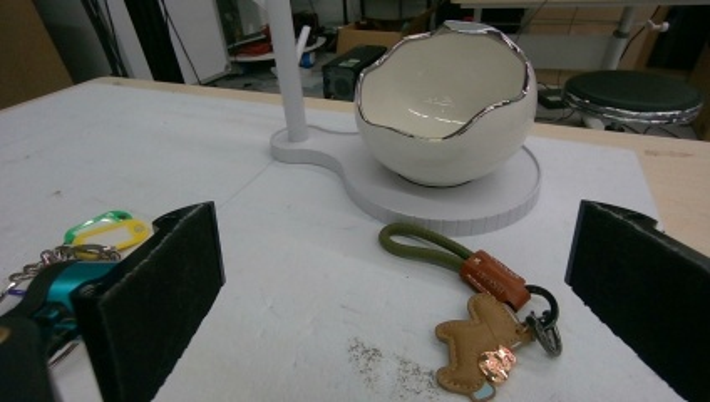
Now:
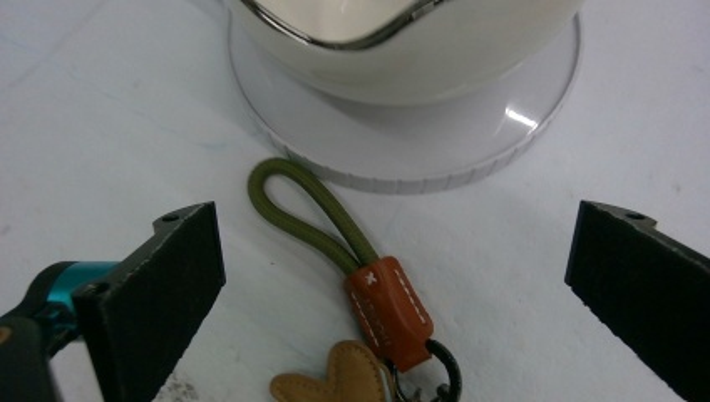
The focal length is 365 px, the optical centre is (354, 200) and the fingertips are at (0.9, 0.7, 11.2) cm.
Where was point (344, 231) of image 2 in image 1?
[447, 247]
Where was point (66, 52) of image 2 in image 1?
[240, 197]
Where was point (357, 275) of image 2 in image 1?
[467, 262]
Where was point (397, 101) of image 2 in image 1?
[457, 177]
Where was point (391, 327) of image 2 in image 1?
[500, 281]
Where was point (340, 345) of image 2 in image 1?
[473, 298]
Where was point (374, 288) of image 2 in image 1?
[482, 263]
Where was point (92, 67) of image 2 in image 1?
[259, 202]
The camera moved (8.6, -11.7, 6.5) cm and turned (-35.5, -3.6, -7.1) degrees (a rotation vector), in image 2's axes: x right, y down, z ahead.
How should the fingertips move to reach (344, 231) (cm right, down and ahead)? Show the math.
In image 1: (447, 247)
Lens distortion: small
Without the rotation = (447, 247) rotated by (35.5, 3.6, 7.1) degrees = (493, 19)
Parallax in y = 19 - 231 = -212 px
Pixels from centre = 19 - 200 = -181 px
Depth = (focal length × move down - pixels from centre × move ahead) / parallax = (365 × (-11.7) - (-181) × 6.5) / (-212) = (-4270.5 - (-1176.5)) / (-212) = -3094 / (-212) = 14.6 cm
Right of the camera = (x - centre x) × depth / focal length = (344 - 354) × 14.6 / 365 = -0.4 cm
Down from the camera = (y - centre y) × depth / focal length = (231 - 200) × 14.6 / 365 = 1.2 cm
From the fingertips = (right, down, depth) - fingertips = (-0.4, 1.2, 14.6) - (0.9, 0.7, 11.2) = (-1.3, 0.5, 3.4) cm
Between the fingers? no
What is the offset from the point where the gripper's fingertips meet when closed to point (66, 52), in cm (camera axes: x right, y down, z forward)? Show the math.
In image 1: (240, 197)
Lens distortion: small
Without the rotation = (240, 197) rotated by (35.5, 3.6, 7.1) degrees = (259, -80)
Parallax in x = 259 - 66 = 193 px
Pixels from centre = 259 - 354 = -95 px
Depth = (focal length × move right - pixels from centre × move ahead) / parallax = (365 × 8.6 - (-95) × 6.5) / 193 = (3139 - (-617.5)) / 193 = 3756.5 / 193 = 19.5 cm
Right of the camera ≈ -15.6 cm
Down from the camera ≈ -8.0 cm
From the fingertips = (right, down, depth) - fingertips = (-15.6, -8.0, 19.5) - (0.9, 0.7, 11.2) = (-16.5, -8.7, 8.3) cm
Between the fingers? no
